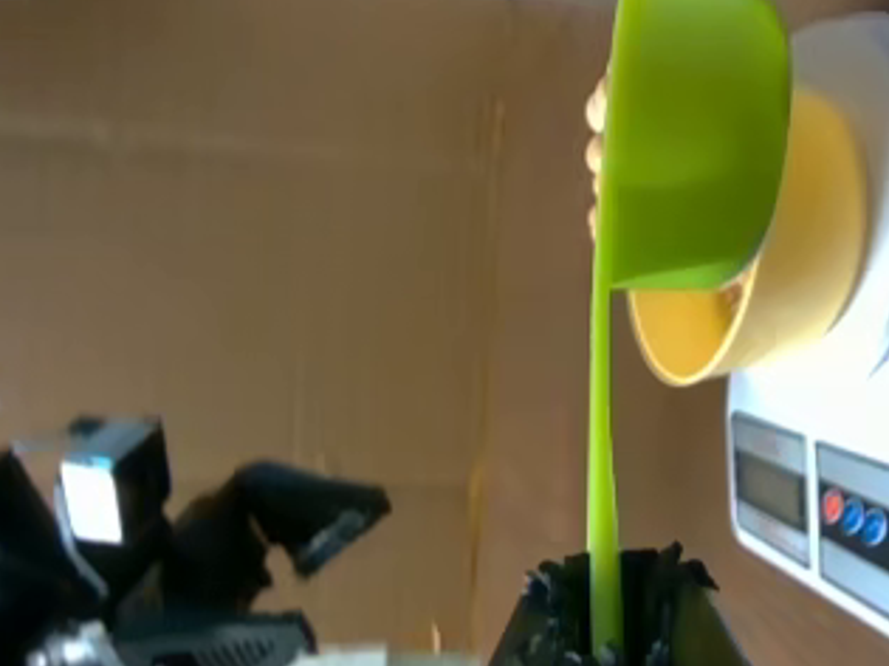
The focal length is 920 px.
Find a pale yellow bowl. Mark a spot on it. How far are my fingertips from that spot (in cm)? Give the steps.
Where the fingertips would meet: pixel (584, 658), depth ≈ 9.5 cm
Pale yellow bowl: pixel (805, 283), depth ≈ 29.1 cm
Ahead = object depth − fingertip depth = 29.1 − 9.5 = 19.6 cm
Right of the fingertips ≈ 7.0 cm
Down from the fingertips ≈ -4.7 cm
Total distance = √(ahead² + right² + down²) = √(19.6² + 7.0² + (-4.7)²) = 21.3 cm
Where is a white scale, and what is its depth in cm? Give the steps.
Location: (850, 413)
Opposite edges: (845, 606), (876, 15)
Span in pixels = √((876 − 845)² + (606 − 15)²) = 592 px
Physical span ≈ 21.5 cm
Depth = focal length × physical span ÷ span in pixels = 920 × 21.5 ÷ 592 = 33.4 cm
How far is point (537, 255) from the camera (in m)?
0.90
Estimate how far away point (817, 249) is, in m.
0.29
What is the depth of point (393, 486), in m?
1.11
